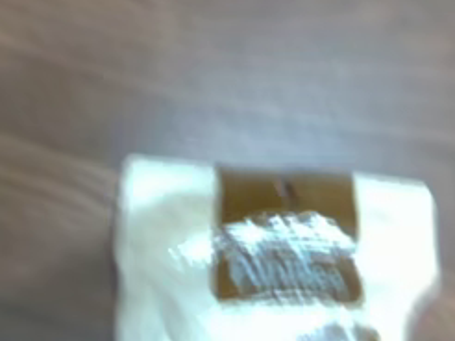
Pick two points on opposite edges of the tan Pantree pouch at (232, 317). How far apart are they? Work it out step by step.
Physical span ≈ 14.9 cm
Edge pixels: (117, 317), (413, 317)
Span in the image = 413 - 117 = 296 px
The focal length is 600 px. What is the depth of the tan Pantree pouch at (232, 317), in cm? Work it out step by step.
Depth = focal length · physical span / span in the image = 600 · 14.9 / 296 = 30.2 cm
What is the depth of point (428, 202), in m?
0.31
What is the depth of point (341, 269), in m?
0.29
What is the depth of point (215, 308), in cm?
28.9
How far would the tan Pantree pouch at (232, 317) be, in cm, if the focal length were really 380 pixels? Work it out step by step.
Depth = focal length · physical span / span in the image = 380 · 14.9 / 296 = 19.1 cm
